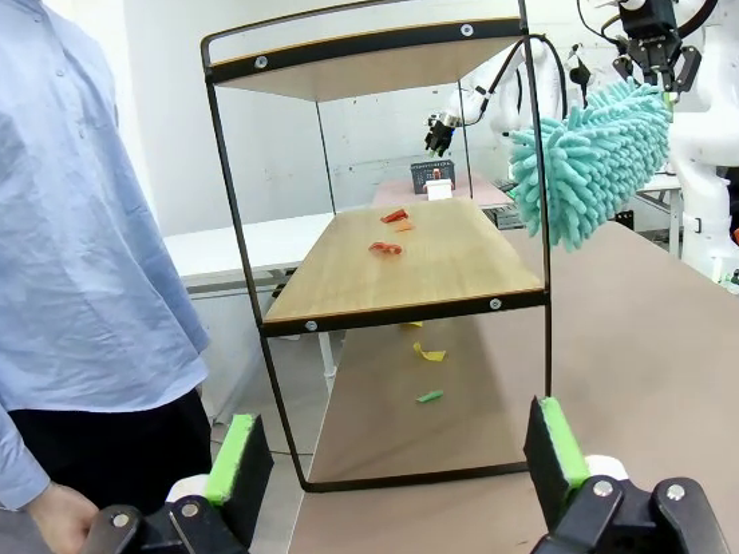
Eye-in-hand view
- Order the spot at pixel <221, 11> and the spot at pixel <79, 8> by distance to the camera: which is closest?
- the spot at pixel <79, 8>
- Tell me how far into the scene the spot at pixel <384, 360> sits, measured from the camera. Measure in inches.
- 23.3 in
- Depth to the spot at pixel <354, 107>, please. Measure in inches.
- 136.1 in
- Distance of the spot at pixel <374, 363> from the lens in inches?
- 23.3 in
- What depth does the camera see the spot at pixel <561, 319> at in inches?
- 24.5 in
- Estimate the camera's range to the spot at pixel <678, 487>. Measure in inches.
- 3.3 in
